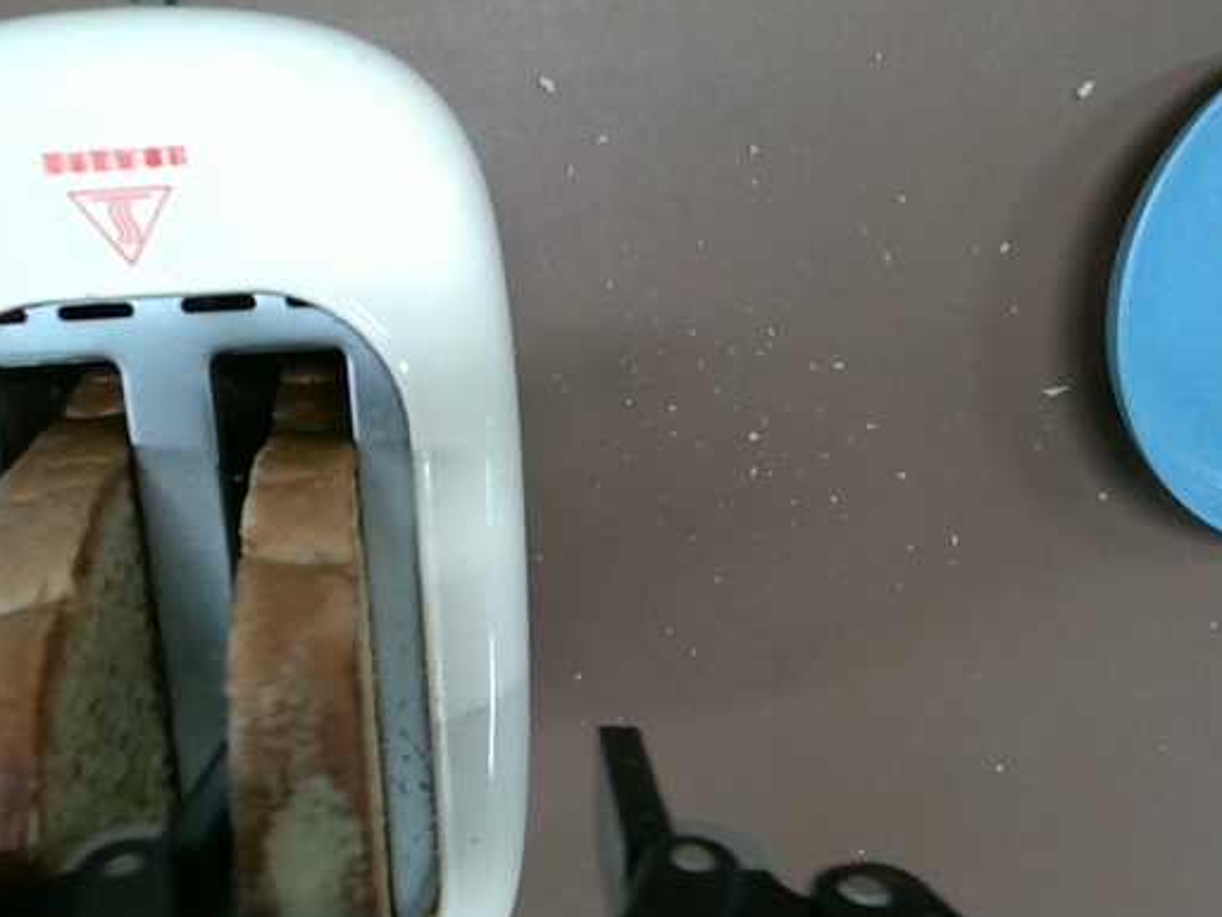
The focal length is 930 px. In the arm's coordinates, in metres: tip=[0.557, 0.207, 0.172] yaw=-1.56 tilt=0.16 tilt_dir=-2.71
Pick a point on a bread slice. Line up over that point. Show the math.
Bread slice: pixel (296, 746)
Spot straight below the gripper: (435, 713)
Error right in the image ≈ -0.017 m
Error up in the image ≈ 0.031 m, after correcting for the viewing angle (in raw pixels, the point is below the landing spot)
Image right, in the arm's axes = (cos(yaw), sin(yaw)) = (cos(-1.56), sin(-1.56)) = (0.011, -1.000)
Image up, in the arm's axes = (-sin(yaw), cos(yaw)) = (1.000, 0.011)
Move = error right · image right + error up · image up = -0.017 · (0.011, -1.000) + 0.031 · (1.000, 0.011) = (0.031, 0.017) m
Target = tip + move = (0.557, 0.207) + (0.031, 0.017) = (0.588, 0.224) m
Distance to move = √(0.031² + 0.017²) = 0.035 m
Lined up already (within 0.02 m)? 0.035 ≥ 0.02, so no
